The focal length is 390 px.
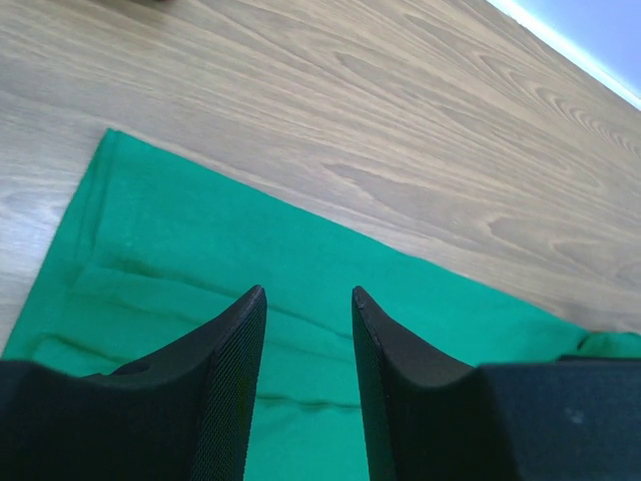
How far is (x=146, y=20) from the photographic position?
0.25 metres

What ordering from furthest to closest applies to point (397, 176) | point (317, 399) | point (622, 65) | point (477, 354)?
point (622, 65), point (477, 354), point (397, 176), point (317, 399)

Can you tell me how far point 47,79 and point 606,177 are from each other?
59.3 centimetres

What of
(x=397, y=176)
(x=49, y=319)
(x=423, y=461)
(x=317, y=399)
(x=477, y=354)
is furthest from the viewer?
(x=477, y=354)

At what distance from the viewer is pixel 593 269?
476 mm

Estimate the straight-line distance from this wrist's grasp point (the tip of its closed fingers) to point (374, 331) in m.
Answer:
0.06

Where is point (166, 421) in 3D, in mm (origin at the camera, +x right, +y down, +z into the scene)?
(-23, 25, 56)

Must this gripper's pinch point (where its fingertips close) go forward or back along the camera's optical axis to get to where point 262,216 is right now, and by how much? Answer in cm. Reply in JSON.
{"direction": "forward", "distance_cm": 13.2}

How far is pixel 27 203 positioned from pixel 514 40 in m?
0.48

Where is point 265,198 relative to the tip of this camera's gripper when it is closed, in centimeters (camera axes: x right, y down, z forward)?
(-3.5, -5.2, 13.4)

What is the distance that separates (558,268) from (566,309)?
1.92 inches

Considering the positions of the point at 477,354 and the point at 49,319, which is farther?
the point at 477,354

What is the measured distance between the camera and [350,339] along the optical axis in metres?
0.31

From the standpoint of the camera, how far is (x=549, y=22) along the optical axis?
454 millimetres

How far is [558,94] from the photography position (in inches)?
18.12

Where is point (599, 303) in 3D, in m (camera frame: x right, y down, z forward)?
(0.340, 0.071, 0.477)

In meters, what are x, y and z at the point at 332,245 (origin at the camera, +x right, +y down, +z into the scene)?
(0.007, 0.000, 0.306)

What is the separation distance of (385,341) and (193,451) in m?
0.04

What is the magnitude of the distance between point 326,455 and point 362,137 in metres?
0.25

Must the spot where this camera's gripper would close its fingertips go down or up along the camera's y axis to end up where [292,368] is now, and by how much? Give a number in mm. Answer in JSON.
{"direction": "down", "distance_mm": 71}

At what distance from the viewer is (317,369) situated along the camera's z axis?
0.971 feet

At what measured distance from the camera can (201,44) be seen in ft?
0.88

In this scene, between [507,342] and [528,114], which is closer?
[507,342]

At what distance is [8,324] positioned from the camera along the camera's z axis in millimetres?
213

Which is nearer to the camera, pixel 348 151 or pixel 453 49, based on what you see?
pixel 348 151

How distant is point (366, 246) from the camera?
321 mm

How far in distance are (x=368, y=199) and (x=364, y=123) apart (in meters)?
0.06
